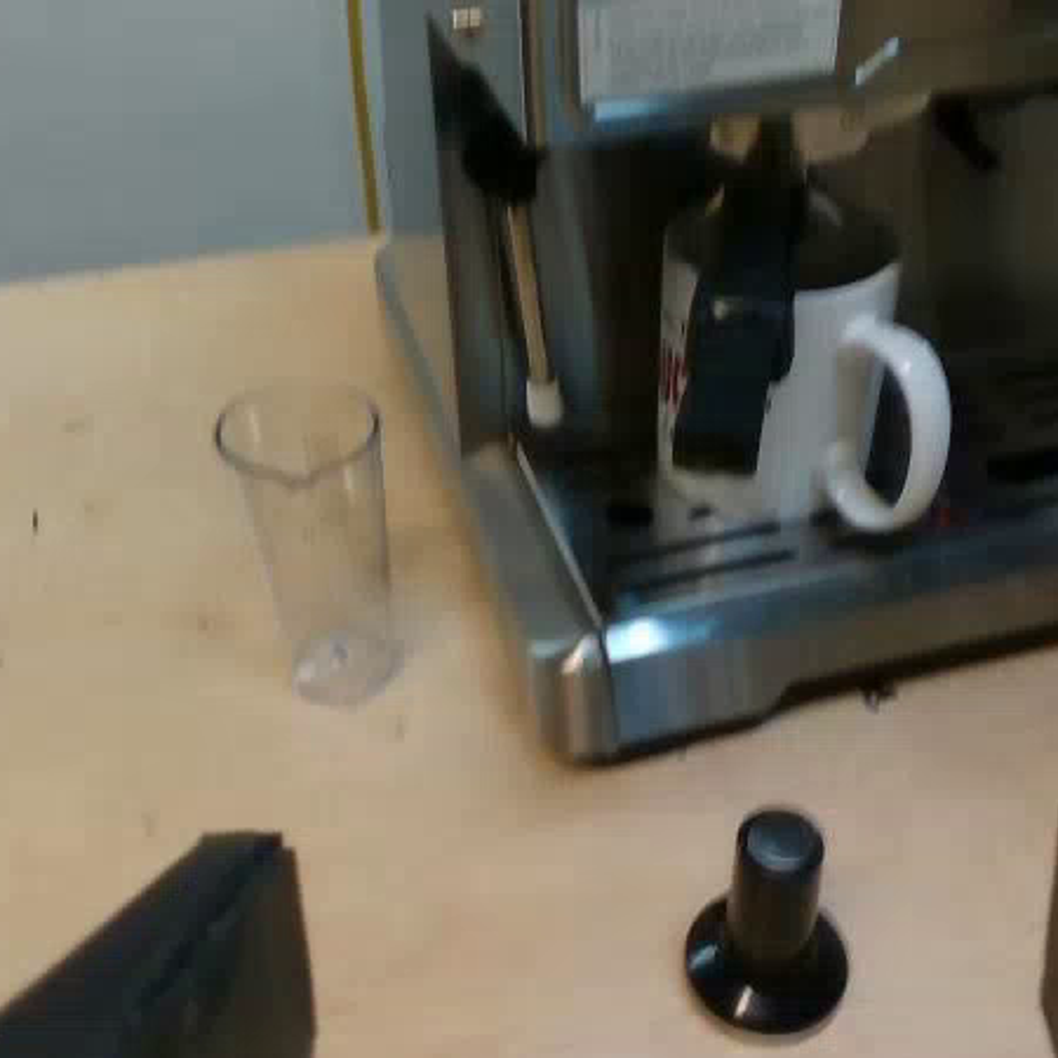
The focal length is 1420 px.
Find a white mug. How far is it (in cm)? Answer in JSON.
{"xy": [824, 405], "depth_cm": 47.9}
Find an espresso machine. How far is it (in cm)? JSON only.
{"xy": [1030, 128], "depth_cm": 53.0}
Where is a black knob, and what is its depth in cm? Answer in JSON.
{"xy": [765, 958], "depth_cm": 40.9}
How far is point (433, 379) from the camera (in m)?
0.579
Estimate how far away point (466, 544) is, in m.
0.582
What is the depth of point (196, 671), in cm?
52.6
